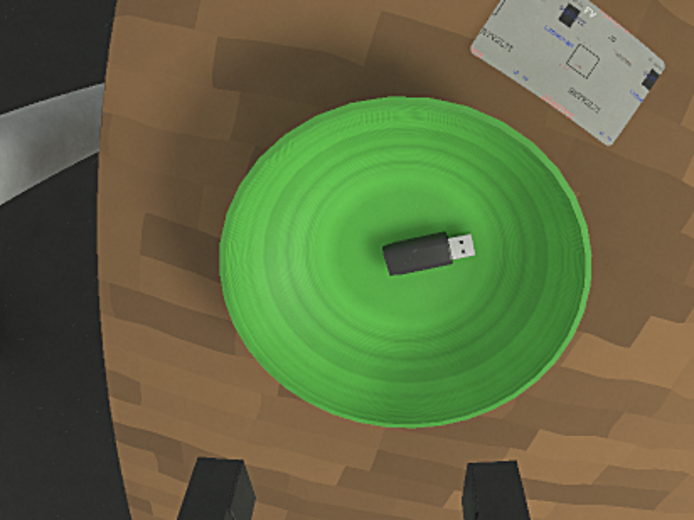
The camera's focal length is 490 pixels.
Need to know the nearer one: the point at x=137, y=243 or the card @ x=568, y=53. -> The card @ x=568, y=53
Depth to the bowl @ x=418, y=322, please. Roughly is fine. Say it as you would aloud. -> Eleven inches
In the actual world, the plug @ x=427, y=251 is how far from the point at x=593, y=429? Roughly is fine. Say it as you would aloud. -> Seven inches
